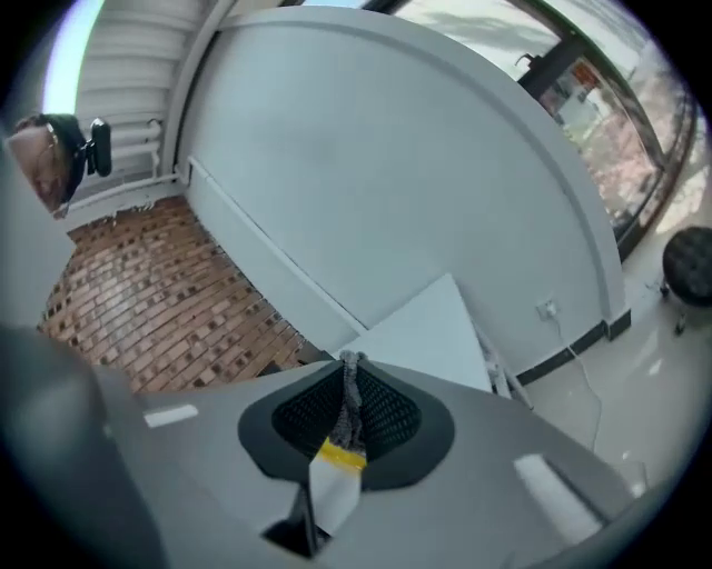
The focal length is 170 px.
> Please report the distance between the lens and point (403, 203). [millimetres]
435 mm
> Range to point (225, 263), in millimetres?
870 mm
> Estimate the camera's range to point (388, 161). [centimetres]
39.7 cm
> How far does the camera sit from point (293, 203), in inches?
22.7 in
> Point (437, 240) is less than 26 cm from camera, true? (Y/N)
N
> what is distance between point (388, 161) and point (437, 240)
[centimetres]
25.8 cm
